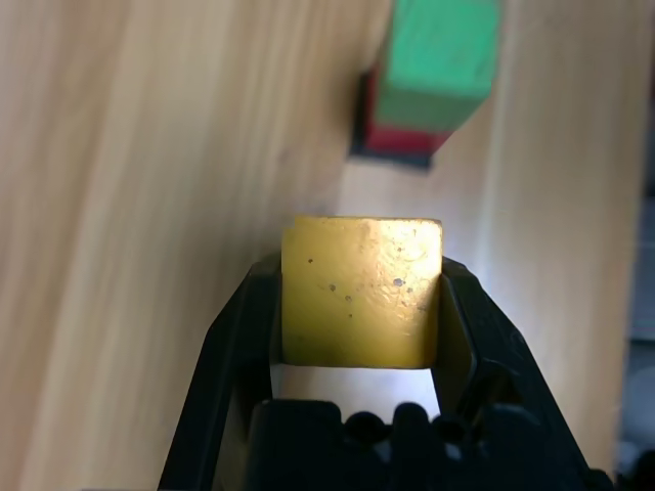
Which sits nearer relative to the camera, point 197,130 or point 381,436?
point 381,436

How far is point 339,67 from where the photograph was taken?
0.227 meters

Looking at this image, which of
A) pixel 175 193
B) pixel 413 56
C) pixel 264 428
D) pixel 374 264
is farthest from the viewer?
pixel 175 193

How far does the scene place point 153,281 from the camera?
213mm

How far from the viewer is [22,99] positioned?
0.221 meters

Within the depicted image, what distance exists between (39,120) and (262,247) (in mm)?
142

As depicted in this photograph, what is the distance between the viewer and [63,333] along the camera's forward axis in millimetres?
209

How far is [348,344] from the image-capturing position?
0.101m

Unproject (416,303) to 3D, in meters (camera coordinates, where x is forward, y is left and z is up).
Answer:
(0.101, -0.022, -0.014)

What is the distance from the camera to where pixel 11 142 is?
218mm

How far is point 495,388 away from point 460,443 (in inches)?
0.86

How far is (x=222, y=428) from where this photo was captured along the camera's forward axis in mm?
66

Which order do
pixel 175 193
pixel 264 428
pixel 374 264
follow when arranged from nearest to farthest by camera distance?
1. pixel 264 428
2. pixel 374 264
3. pixel 175 193

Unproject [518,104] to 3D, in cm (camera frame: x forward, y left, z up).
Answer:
(22.7, -10.8, 8.1)

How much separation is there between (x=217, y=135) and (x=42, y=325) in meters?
0.136

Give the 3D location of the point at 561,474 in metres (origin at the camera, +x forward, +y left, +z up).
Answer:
(0.057, -0.033, -0.032)

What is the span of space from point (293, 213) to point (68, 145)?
0.423 ft

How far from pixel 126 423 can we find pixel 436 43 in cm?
22.6

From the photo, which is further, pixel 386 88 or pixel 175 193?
pixel 175 193

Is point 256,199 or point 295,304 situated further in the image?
point 256,199

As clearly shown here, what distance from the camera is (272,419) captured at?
6.1 cm

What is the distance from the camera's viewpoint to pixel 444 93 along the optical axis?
0.152 metres

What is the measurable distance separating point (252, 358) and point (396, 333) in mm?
40
